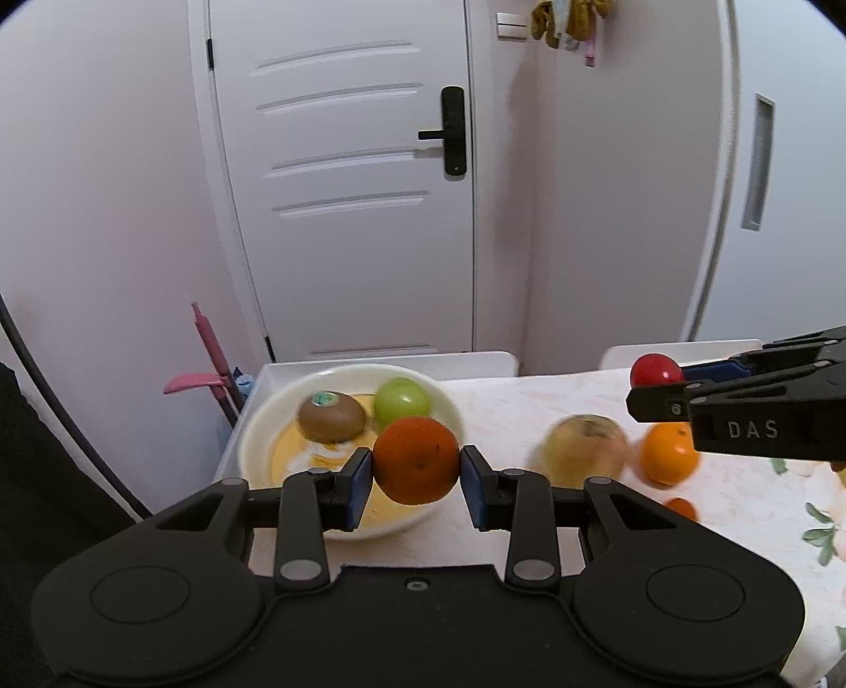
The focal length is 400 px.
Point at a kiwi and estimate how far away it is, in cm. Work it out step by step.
Pixel: (332, 417)
Opposite edges: (297, 417), (367, 417)
Apparent span = 367 - 297 = 70 px
Real span ≈ 6.4 cm
Distance from the camera = focal length · real span / apparent span = 400 · 6.4 / 70 = 36.6 cm
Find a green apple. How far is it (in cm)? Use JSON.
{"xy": [401, 401], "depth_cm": 33.5}
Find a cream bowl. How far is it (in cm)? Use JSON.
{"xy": [254, 423], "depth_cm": 33.6}
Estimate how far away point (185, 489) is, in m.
0.872
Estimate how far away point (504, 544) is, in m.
0.271
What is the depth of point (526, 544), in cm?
6.9
